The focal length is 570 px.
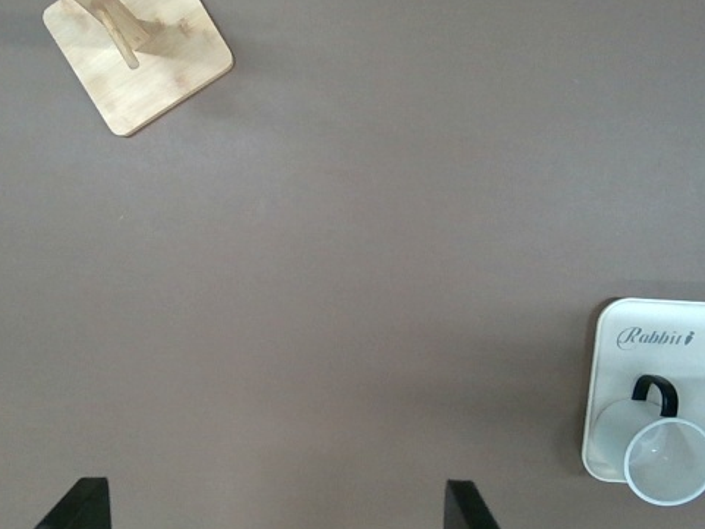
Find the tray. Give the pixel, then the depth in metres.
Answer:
(619, 372), 0.674 metres

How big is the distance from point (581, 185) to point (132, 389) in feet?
1.879

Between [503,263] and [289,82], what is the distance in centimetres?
31.7

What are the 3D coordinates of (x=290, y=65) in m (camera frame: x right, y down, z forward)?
(-0.069, -0.221, 0.641)

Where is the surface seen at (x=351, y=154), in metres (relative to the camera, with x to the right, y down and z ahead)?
(-0.003, -0.123, 0.650)

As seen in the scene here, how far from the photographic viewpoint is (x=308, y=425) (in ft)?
2.200

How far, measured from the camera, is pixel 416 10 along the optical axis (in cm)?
64.1

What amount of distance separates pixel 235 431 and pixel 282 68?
16.77 inches

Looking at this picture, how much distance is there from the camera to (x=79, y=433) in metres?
0.662

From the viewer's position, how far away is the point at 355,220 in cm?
65.6

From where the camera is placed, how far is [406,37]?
2.108 feet

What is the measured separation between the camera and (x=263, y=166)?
2.126 feet

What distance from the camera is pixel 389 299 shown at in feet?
2.175

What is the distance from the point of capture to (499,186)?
65.8 centimetres

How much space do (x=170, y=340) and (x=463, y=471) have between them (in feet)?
1.262
